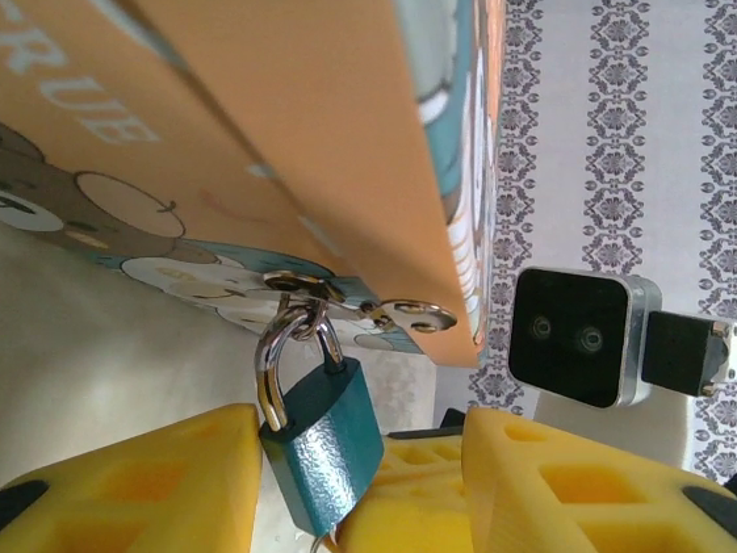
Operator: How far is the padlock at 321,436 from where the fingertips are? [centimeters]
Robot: About 0.7cm.
